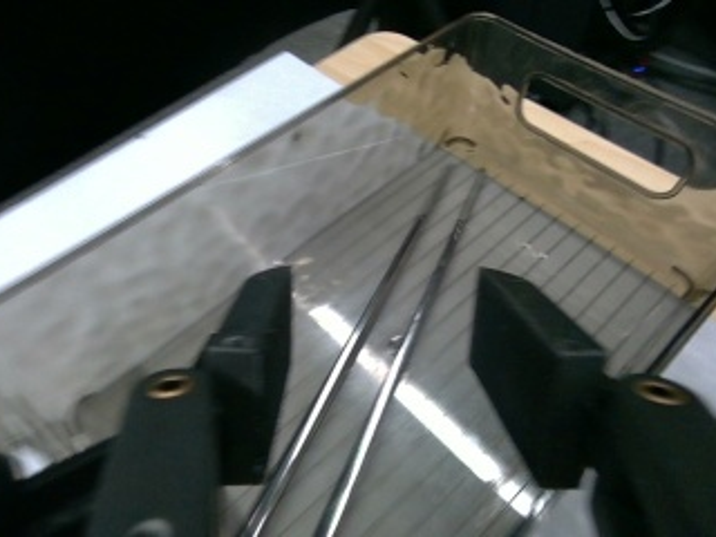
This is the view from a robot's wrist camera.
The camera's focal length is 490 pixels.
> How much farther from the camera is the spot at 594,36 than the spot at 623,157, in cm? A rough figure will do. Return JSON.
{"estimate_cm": 97}
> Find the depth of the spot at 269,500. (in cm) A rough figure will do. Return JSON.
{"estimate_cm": 18}
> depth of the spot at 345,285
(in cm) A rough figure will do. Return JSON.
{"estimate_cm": 24}
